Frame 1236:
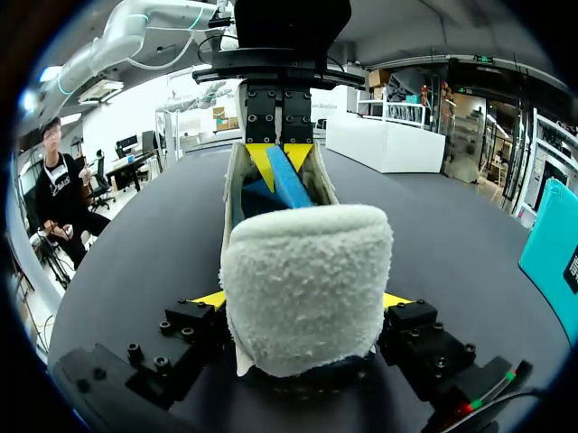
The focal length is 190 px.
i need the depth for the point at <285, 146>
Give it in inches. approx. 4.8 inches
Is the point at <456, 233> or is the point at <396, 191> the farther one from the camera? the point at <396, 191>
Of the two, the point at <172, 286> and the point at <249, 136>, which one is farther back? the point at <172, 286>
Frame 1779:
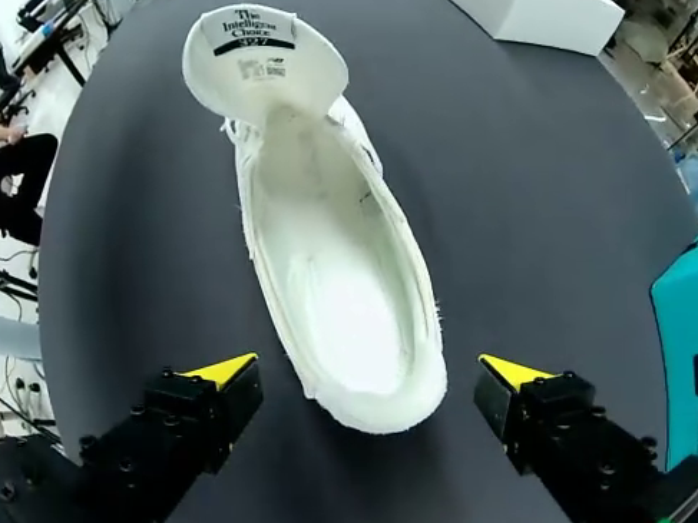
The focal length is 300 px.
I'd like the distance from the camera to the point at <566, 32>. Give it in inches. approx. 11.5 inches
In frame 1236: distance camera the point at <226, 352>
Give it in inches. approx. 4.2 inches
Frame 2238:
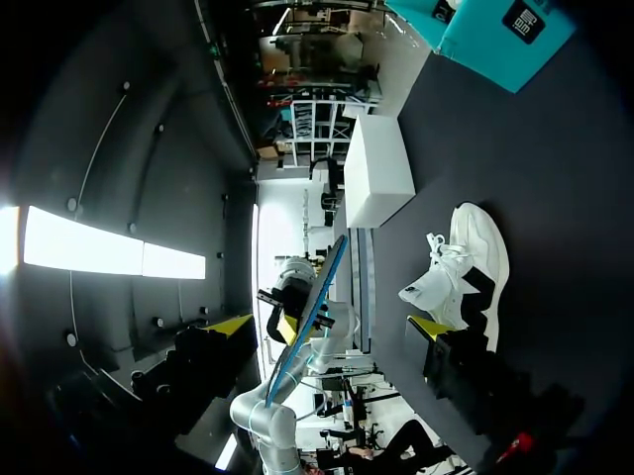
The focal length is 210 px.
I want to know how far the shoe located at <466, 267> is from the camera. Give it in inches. approx. 10.5 inches
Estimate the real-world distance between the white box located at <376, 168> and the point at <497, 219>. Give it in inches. approx. 14.3 inches
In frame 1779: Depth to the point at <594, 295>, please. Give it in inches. approx. 8.5 inches
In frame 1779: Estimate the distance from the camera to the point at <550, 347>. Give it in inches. approx. 8.1 inches
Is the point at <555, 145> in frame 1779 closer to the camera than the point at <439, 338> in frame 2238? no
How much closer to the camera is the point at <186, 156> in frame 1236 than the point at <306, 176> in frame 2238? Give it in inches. 163.5 inches
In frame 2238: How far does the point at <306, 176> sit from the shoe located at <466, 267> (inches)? approx. 198.6 inches
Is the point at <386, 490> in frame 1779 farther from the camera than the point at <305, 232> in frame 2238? no
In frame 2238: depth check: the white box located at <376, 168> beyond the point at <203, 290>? no
